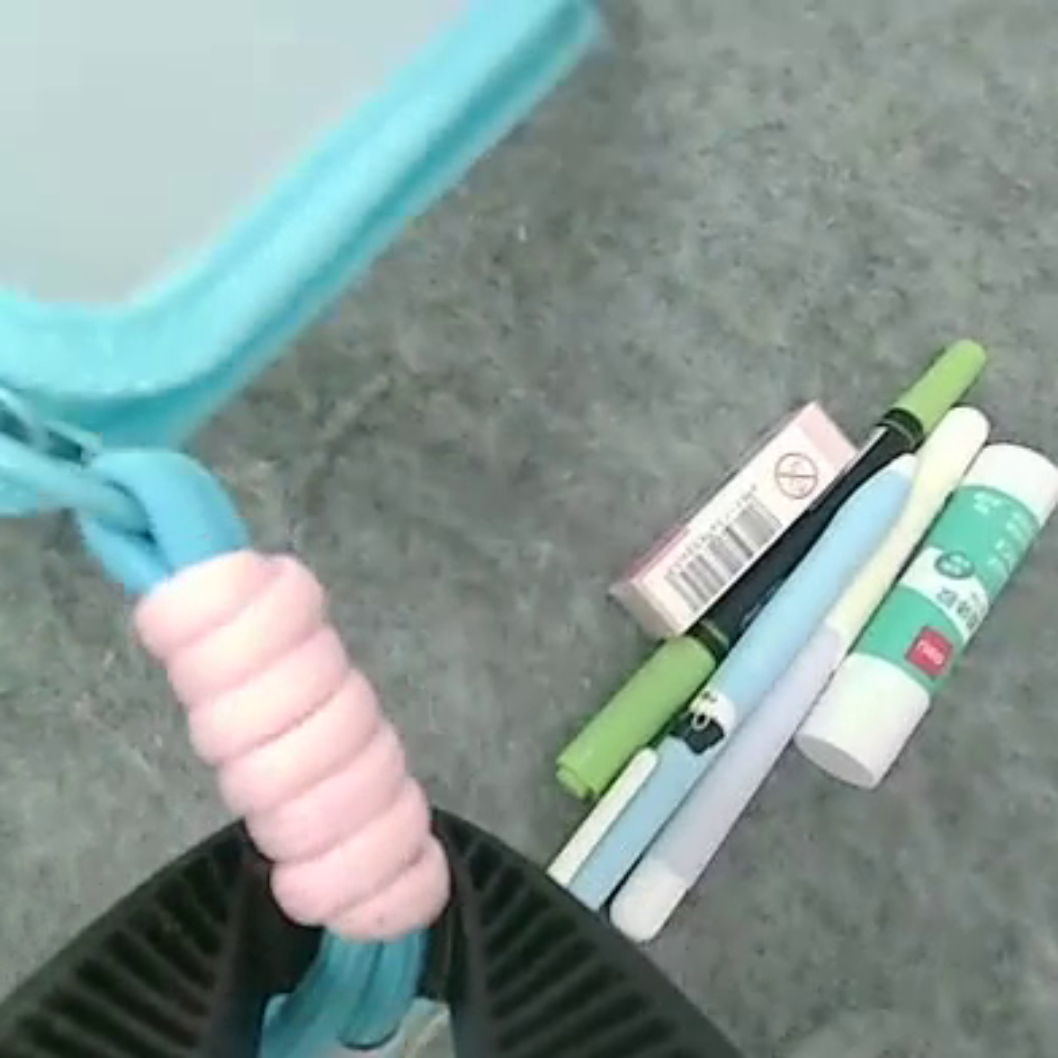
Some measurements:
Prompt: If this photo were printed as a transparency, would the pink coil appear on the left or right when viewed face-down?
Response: Right.

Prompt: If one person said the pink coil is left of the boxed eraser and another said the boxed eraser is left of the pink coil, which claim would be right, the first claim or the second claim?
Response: The first claim.

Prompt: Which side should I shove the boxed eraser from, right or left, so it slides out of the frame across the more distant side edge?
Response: Right.

